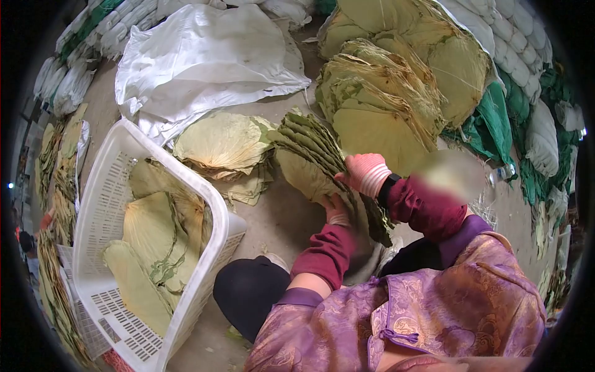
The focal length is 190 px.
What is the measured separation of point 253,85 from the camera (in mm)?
816

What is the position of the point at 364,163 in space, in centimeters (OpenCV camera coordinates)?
(13.3, -4.3, 38.9)

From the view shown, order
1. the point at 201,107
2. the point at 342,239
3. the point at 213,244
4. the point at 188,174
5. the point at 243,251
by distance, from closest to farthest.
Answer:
the point at 213,244 → the point at 188,174 → the point at 342,239 → the point at 243,251 → the point at 201,107

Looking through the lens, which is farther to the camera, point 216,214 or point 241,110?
point 241,110

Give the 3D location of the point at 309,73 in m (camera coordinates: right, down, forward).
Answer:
(0.041, -0.554, 0.845)

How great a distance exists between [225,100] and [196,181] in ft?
2.04

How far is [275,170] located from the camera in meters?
0.75

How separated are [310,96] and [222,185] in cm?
55.4

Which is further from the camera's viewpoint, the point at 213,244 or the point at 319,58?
the point at 319,58

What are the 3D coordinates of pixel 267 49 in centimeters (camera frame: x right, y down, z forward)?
(-17.6, -69.8, 80.0)

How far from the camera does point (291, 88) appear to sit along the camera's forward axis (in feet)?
2.67

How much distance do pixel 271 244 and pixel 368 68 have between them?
2.478 feet

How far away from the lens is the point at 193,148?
0.70 metres

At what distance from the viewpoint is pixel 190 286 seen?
0.963ft

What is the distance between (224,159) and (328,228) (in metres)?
0.46

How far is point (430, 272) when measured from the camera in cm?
25.0

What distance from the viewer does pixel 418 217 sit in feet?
0.99

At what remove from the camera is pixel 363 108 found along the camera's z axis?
0.64 meters

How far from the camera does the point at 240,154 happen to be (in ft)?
2.23

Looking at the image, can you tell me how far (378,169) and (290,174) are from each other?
0.35 metres

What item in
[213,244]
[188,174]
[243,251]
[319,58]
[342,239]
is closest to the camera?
[213,244]

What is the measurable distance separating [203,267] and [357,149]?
26.07 inches

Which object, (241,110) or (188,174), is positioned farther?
(241,110)
